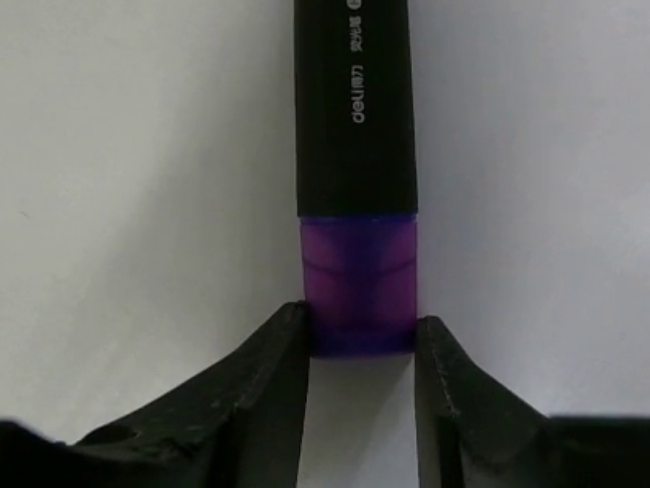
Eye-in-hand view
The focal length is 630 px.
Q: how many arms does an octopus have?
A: an octopus has eight arms.
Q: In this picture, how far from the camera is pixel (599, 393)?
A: 15.3 cm
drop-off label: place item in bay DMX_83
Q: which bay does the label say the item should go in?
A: the label says it goes in bay DMX_83.
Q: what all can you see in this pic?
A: there's a black and purple marker, two dark gripper fingers and a plain pale surface.
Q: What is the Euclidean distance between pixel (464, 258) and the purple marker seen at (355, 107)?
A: 4.6 cm
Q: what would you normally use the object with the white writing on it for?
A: marking or highlighting text
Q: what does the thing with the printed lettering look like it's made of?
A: it looks like it's made of plastic.
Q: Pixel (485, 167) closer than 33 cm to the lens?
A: Yes
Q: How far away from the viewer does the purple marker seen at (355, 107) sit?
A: 13.3 cm
